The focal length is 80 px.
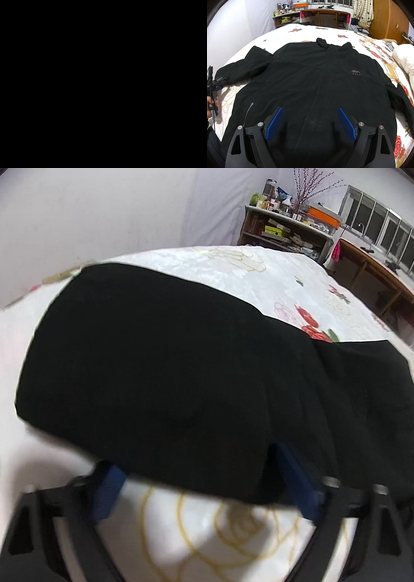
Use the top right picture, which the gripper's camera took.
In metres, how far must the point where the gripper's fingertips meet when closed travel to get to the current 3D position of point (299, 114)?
0.042

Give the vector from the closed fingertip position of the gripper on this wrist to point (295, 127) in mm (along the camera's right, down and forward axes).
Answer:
(-29, 44, 10)

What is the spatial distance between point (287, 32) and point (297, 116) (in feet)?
2.726

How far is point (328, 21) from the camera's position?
3.976ft

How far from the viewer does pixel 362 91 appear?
0.185 m

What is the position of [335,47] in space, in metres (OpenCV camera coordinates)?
(0.116, -0.182, 0.323)

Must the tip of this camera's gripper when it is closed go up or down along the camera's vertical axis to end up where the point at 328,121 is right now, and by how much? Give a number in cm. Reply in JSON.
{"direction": "down", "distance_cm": 3.3}

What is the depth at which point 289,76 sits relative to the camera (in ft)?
0.737

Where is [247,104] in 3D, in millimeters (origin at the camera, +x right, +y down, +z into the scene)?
(-175, 49, 168)

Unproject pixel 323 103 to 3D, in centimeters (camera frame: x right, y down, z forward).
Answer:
(3.0, 3.8, 17.5)

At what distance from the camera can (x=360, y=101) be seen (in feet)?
0.561

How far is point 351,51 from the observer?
29.4 cm

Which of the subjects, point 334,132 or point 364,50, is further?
point 364,50

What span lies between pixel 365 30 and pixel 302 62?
166.5 centimetres

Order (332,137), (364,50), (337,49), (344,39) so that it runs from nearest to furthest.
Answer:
(332,137)
(337,49)
(364,50)
(344,39)

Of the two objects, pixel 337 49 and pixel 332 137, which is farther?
pixel 337 49

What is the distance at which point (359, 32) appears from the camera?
99.3 centimetres

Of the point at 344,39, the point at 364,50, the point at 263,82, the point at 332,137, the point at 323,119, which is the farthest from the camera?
the point at 344,39

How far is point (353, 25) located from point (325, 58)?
1491 millimetres

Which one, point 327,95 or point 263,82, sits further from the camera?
point 263,82

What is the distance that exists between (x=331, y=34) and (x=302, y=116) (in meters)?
0.714

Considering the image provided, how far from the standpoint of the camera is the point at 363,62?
258 millimetres

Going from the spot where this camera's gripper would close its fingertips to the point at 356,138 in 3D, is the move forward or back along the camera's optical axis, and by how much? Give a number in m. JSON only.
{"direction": "back", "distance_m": 0.076}

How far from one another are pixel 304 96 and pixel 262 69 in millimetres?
184

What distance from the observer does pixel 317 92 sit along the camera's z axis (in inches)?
7.69

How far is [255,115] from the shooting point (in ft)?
0.507

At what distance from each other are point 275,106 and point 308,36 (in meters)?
0.583
